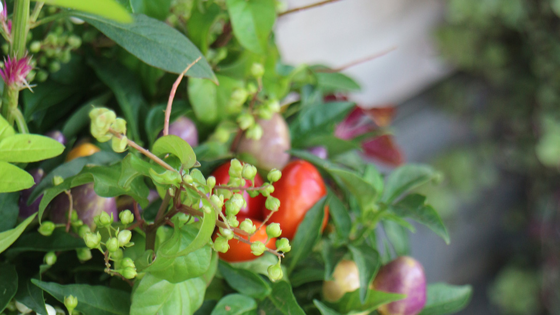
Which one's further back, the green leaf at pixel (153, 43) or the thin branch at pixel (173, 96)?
The green leaf.

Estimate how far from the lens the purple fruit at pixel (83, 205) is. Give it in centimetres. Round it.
18 cm.

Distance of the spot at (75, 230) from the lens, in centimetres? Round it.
18 cm.

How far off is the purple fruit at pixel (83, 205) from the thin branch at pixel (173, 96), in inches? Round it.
2 in.

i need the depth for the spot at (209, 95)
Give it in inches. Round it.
9 in.

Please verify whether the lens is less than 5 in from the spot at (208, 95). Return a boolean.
False

